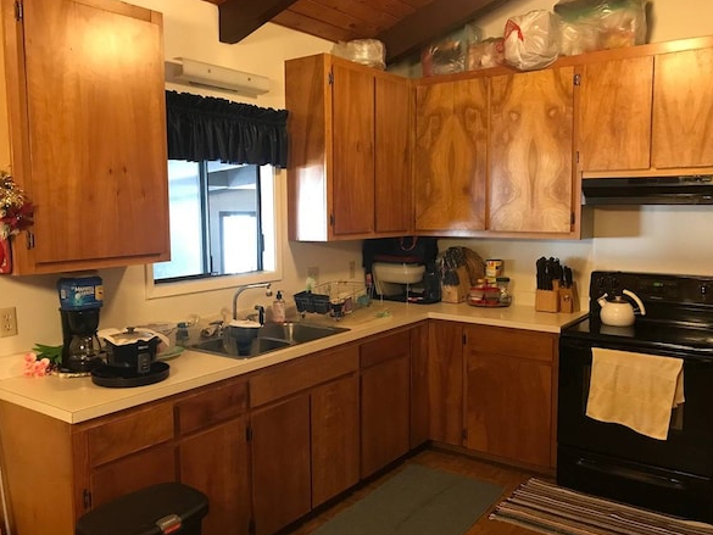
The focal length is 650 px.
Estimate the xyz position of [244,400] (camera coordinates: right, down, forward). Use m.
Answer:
(-0.46, 0.54, 2.65)

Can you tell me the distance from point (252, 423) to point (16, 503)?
0.91 metres

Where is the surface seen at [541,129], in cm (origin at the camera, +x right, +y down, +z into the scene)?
(102, -76, 360)

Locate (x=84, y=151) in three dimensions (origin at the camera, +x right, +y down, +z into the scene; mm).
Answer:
(-979, -417, 2332)

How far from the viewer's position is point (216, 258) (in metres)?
3.41

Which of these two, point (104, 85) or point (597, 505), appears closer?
point (104, 85)

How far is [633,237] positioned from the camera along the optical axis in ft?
12.2

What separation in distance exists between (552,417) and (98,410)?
7.76 ft

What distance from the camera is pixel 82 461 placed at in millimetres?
2080

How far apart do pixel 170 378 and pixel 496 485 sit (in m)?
1.96

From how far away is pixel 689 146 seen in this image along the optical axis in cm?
320

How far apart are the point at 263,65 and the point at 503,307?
1990mm

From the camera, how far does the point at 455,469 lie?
3.71 meters

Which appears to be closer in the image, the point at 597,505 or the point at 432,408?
the point at 597,505

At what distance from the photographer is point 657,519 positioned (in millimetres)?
3091

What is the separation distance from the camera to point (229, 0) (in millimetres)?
3165

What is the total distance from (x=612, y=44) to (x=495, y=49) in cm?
65

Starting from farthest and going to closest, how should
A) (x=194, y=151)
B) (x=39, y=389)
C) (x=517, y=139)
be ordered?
1. (x=517, y=139)
2. (x=194, y=151)
3. (x=39, y=389)

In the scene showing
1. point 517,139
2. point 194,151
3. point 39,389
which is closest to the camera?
point 39,389

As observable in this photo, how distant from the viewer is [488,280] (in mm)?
4097

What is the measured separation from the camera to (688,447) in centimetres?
306

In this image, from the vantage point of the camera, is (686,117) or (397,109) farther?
(397,109)

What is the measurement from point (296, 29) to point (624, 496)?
3030 millimetres
